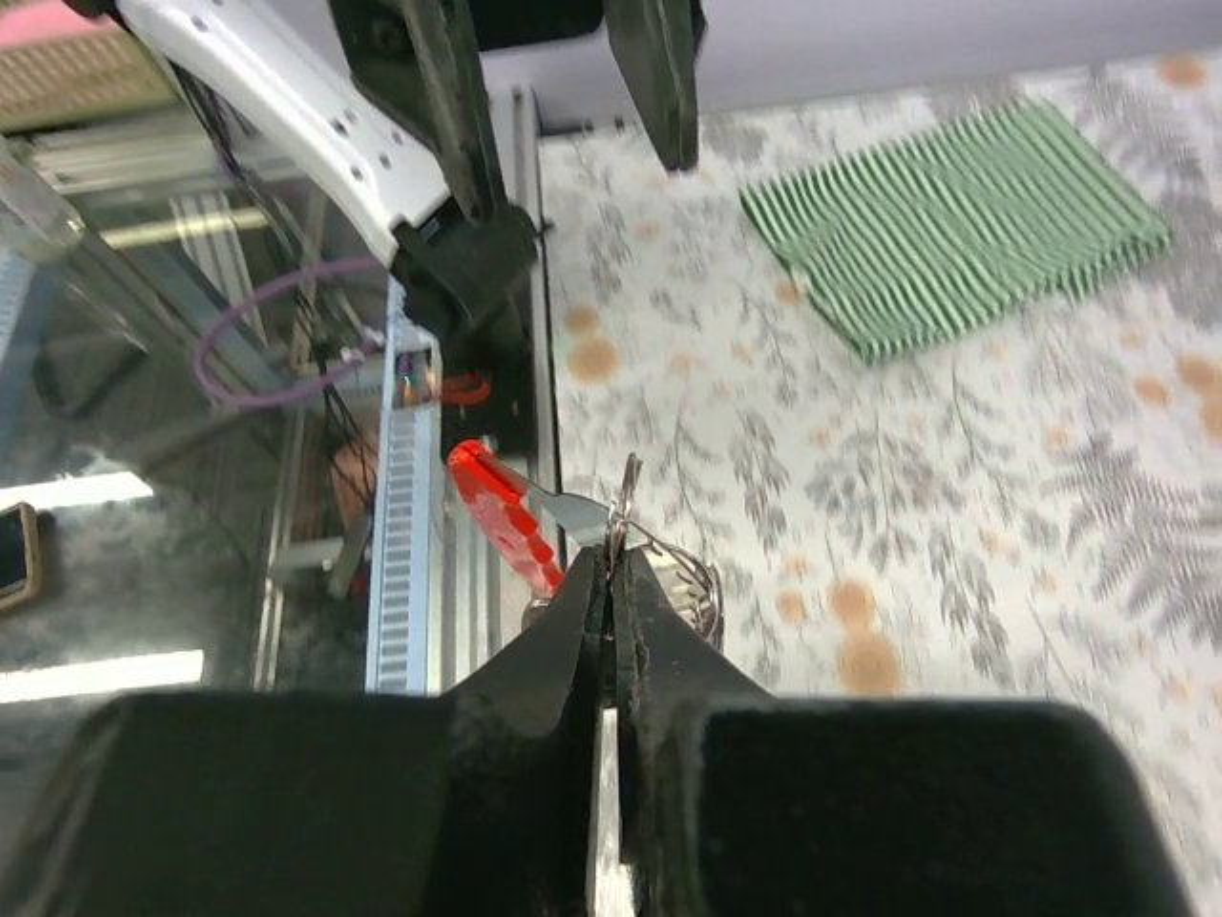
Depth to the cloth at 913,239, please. It's roughly 23.1 in from the lens.
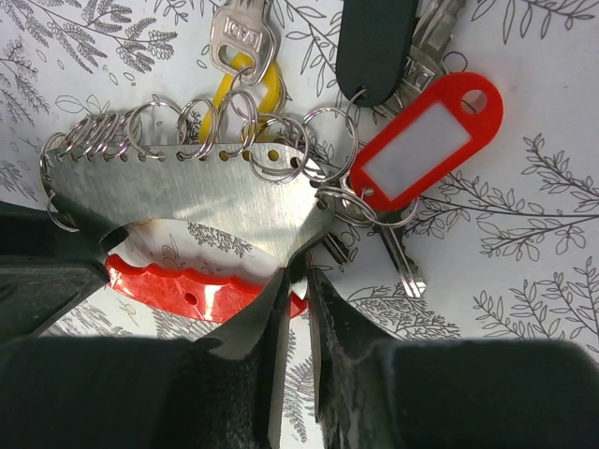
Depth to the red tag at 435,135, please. It's roughly 4.1 in from the lens.
